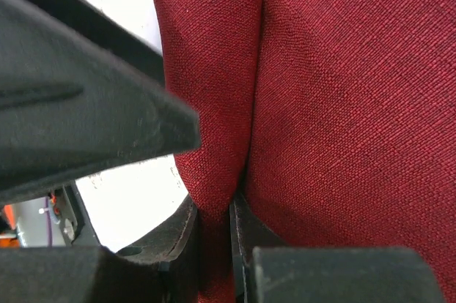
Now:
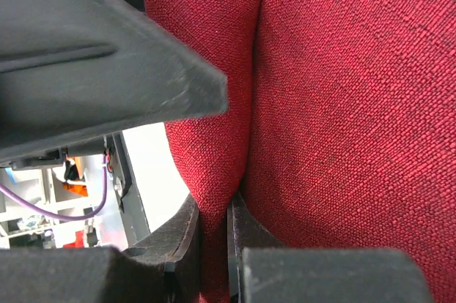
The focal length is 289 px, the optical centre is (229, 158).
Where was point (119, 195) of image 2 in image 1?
[70, 239]
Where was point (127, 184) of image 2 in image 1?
[80, 225]
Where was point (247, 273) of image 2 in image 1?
on the gripper
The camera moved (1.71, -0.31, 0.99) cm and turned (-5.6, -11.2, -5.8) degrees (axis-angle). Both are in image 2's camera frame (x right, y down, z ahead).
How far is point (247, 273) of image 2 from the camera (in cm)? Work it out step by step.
Match in image 1: it moves with the camera, so can't triangulate
Estimated depth ≈ 3.2 cm
